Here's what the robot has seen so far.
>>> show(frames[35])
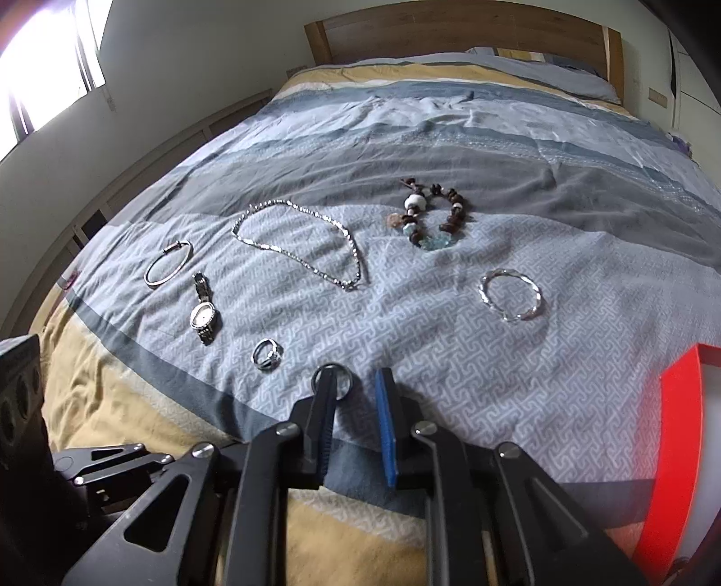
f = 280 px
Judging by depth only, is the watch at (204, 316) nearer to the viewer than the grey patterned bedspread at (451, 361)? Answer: no
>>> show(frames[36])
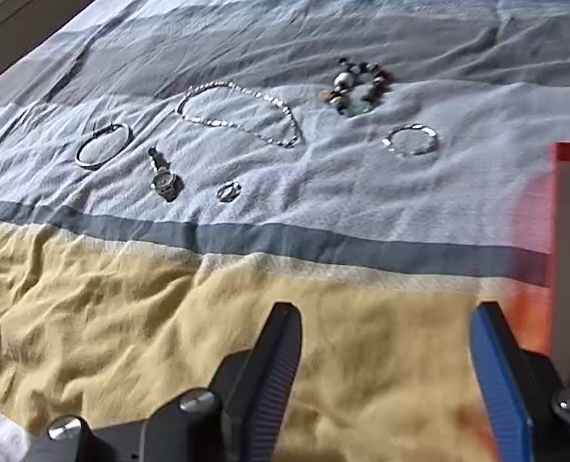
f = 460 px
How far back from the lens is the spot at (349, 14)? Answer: roughly 522 mm
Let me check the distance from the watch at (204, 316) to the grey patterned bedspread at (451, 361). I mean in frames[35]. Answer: roughly 170 mm
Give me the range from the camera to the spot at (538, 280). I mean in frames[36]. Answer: roughly 233 mm
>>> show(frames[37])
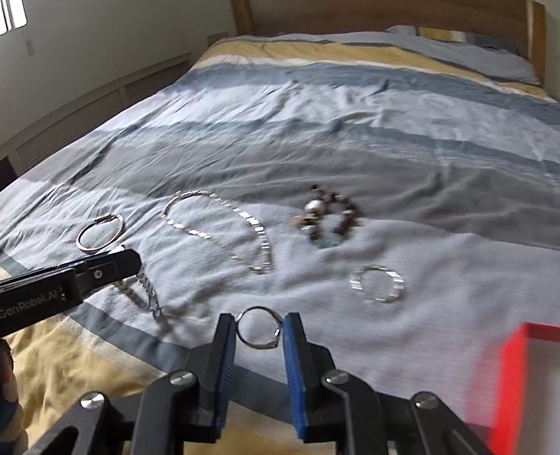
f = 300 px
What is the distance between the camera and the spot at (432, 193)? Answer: roughly 310 mm
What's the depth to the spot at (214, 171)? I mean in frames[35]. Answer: roughly 439 mm
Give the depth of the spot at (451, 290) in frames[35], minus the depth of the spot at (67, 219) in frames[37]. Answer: -207 mm
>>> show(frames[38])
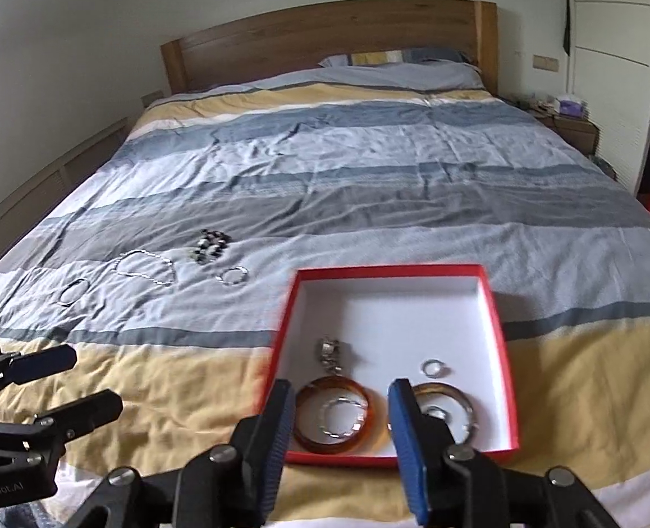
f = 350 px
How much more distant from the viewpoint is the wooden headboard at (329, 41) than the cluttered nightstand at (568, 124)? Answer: roughly 243 mm
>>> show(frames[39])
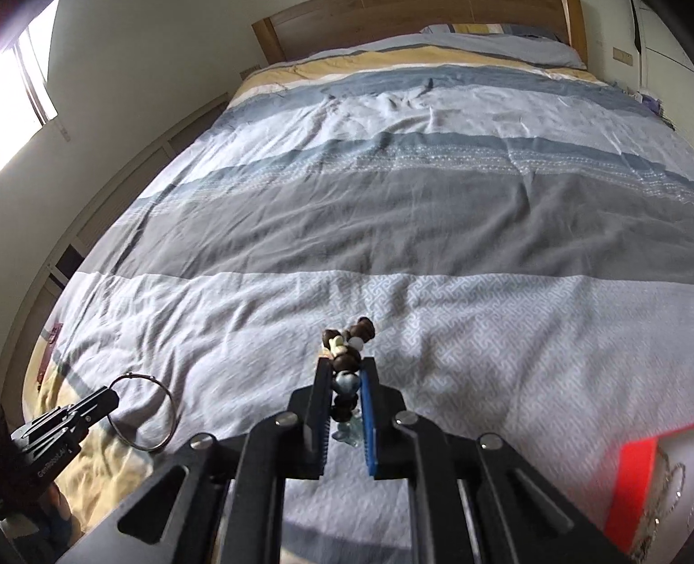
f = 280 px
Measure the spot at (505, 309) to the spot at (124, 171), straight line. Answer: roughly 1601 mm
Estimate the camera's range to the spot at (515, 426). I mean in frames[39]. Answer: roughly 117 mm
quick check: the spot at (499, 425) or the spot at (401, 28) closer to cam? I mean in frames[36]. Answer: the spot at (499, 425)
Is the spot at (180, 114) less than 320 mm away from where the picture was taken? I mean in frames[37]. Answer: no
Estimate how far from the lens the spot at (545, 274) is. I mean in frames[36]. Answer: roughly 234 mm
